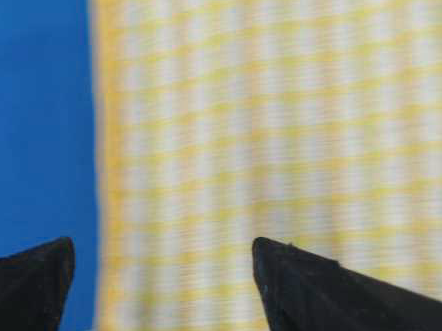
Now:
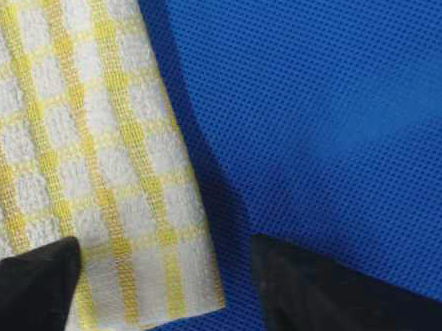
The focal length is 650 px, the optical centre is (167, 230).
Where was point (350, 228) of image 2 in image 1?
out of view
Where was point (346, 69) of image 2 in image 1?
out of view
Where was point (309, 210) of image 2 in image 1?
out of view
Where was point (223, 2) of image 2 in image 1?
out of view
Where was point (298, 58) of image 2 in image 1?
out of view
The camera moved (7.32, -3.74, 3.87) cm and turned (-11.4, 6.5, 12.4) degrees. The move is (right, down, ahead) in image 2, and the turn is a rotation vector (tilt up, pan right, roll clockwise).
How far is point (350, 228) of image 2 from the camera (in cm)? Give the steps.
Same point in image 1: out of view, so can't triangulate
Depth by eye ≈ 16.3 cm
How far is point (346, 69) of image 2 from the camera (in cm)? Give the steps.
Same point in image 1: out of view, so can't triangulate
Depth by eye ≈ 16.2 cm
